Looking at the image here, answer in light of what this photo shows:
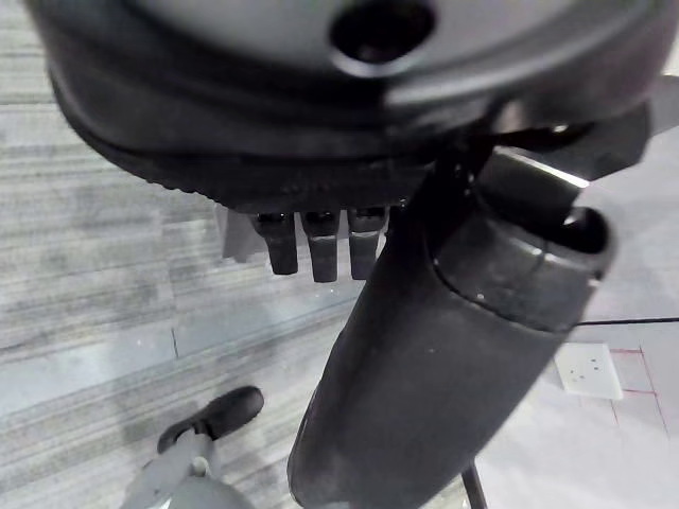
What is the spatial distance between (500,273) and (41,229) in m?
0.780

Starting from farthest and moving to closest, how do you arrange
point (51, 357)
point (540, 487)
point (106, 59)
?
point (540, 487), point (51, 357), point (106, 59)

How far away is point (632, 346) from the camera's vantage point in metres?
0.456

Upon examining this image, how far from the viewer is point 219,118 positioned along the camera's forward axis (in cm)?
5.3

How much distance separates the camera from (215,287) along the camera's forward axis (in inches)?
25.54

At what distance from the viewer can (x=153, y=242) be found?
621mm

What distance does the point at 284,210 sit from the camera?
0.261 feet

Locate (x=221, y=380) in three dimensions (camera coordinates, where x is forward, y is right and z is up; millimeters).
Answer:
(628, -264, -220)

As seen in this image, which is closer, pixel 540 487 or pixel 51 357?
pixel 51 357

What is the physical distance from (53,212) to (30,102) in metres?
0.218

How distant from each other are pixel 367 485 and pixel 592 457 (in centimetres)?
66.2

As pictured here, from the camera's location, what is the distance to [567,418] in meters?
0.569

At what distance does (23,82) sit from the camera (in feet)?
1.908

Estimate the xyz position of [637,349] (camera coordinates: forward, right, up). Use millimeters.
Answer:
(451, 396, -115)

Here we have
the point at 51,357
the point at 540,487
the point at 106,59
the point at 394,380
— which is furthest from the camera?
the point at 540,487

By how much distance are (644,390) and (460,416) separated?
0.564m

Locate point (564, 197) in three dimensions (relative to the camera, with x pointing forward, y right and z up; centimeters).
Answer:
(4.9, 3.2, 1.1)

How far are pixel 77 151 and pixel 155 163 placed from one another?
75.3 cm

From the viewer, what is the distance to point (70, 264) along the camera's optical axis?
1.877 ft

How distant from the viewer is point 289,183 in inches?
2.69

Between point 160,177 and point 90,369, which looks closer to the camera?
point 160,177

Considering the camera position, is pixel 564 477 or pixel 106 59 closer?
pixel 106 59

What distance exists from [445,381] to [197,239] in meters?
0.681
